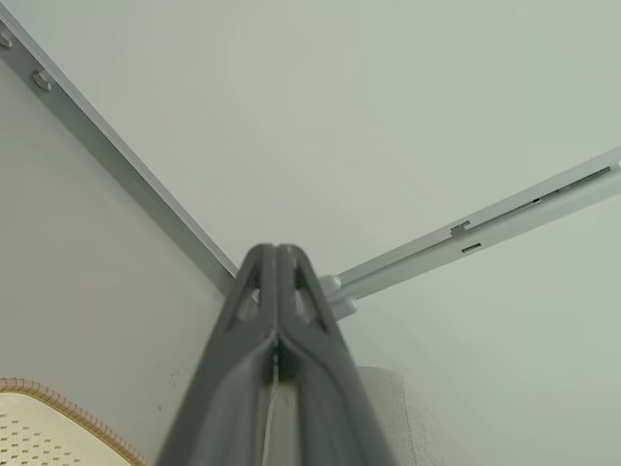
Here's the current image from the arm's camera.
Prompt: I want the one farther from the camera, the spot at pixel 604,304 or the spot at pixel 199,135.
Response: spot at pixel 604,304

Prompt: Let me know the depth of the spot at pixel 381,34. In millimetres, please.
Response: 703

Prompt: Is the spot at pixel 424,40 nearer to the camera than the spot at pixel 599,167, or the other way round?
Response: spot at pixel 424,40

Prompt: The spot at pixel 217,151 — depth, in millimetres?
Response: 808

